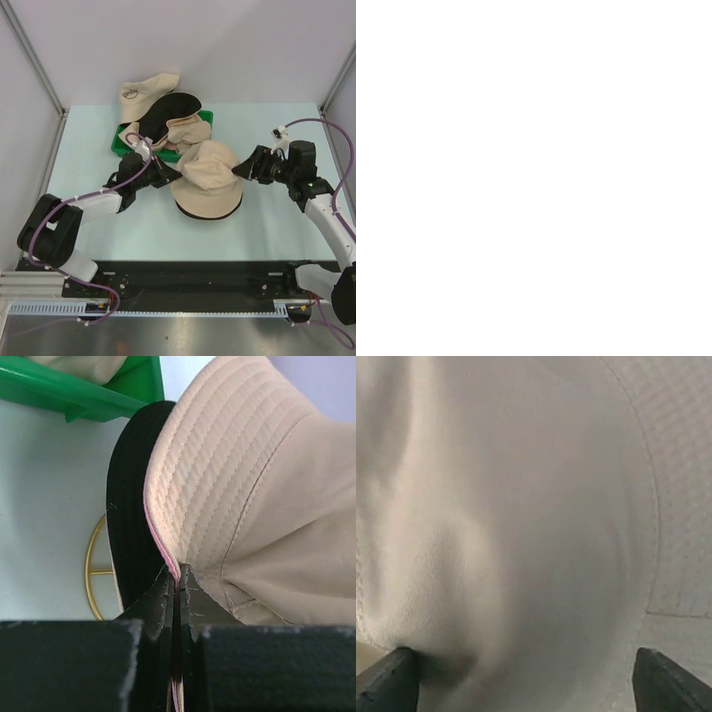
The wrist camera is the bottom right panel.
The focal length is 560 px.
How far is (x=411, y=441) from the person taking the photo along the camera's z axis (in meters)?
0.137

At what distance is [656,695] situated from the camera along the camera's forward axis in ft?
0.401

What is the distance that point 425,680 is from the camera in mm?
144

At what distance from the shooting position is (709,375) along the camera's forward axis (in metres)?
0.189

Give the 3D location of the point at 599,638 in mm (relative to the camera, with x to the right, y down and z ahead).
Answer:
(19, 30, 162)

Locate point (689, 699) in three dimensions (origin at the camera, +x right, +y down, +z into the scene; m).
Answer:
(0.029, 0.031, 0.101)

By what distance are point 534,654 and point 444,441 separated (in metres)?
0.059

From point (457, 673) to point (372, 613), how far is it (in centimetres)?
2.8

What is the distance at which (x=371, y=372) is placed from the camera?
0.139 metres

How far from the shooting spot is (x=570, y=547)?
5.84 inches

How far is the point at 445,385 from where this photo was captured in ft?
0.464

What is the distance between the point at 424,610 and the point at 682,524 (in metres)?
0.088

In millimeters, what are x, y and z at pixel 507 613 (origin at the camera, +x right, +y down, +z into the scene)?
(-7, 20, 141)

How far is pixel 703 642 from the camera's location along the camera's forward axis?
0.181m

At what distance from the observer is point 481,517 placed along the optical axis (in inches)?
5.41

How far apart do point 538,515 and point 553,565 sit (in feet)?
0.043

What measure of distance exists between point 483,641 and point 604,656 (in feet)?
0.144
